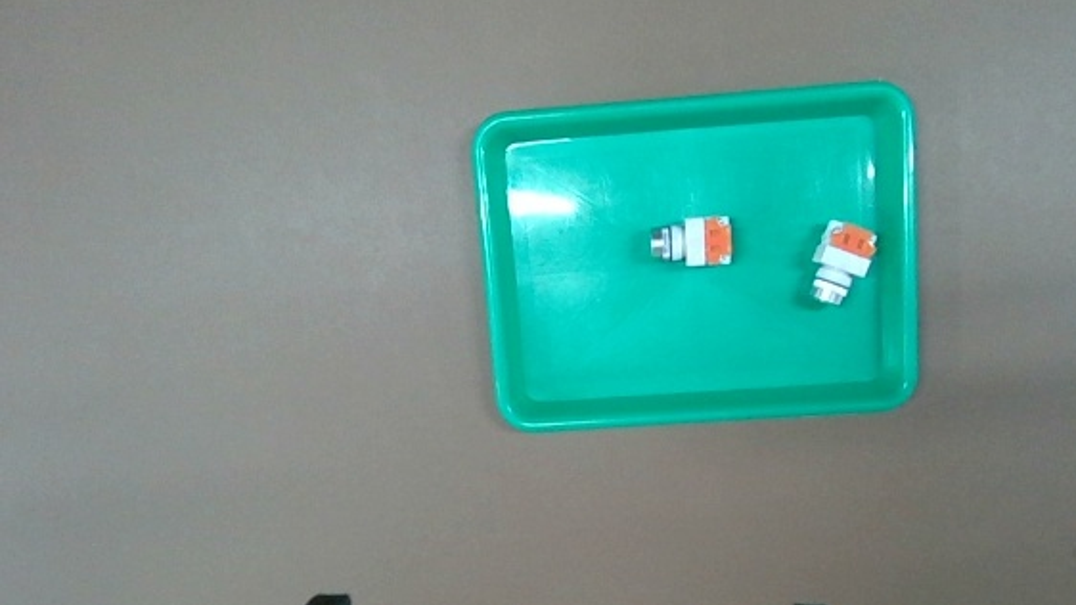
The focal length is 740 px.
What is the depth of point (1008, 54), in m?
0.566
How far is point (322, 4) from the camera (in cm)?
58.1
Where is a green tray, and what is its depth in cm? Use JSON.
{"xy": [575, 320], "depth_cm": 61.5}
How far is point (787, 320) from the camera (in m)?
0.607
